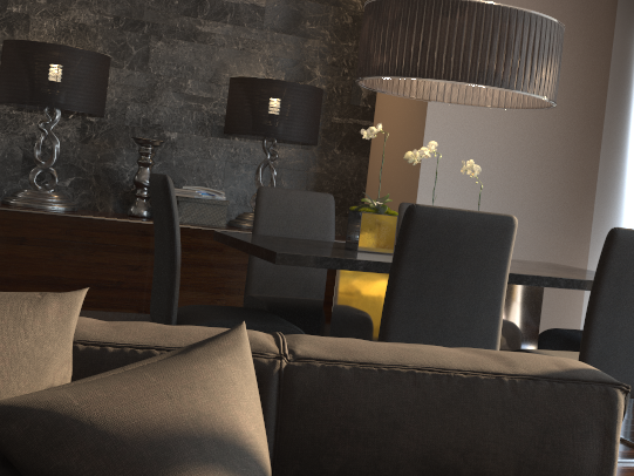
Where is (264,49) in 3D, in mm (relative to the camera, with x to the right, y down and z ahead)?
(-342, -1253, 6950)

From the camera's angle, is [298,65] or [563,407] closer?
[563,407]

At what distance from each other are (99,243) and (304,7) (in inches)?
85.2

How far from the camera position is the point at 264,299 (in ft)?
14.5

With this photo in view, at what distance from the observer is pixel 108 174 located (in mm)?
6739

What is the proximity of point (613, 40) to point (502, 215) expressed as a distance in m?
4.12

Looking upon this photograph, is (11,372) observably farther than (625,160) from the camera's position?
No

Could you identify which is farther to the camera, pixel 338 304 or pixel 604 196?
pixel 604 196

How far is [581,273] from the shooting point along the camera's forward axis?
13.4ft

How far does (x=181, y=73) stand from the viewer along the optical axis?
681cm

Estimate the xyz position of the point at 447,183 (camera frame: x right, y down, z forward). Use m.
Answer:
(0.81, -0.34, 6.36)

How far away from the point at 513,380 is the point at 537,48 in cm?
204

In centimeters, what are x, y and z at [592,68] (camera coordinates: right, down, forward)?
(183, -113, 668)

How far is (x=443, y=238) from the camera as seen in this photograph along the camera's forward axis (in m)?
3.04

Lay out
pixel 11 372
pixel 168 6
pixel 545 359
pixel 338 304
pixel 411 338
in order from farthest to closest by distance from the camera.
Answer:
pixel 168 6
pixel 338 304
pixel 411 338
pixel 545 359
pixel 11 372

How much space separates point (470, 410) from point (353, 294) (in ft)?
6.47

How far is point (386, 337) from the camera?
3.06 m

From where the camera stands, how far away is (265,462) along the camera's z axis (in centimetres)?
174

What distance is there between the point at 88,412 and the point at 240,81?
16.4 ft

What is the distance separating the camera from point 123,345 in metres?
1.92

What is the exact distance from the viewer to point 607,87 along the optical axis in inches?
266

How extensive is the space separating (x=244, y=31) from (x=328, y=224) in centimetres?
247

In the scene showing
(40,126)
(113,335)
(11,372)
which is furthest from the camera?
(40,126)
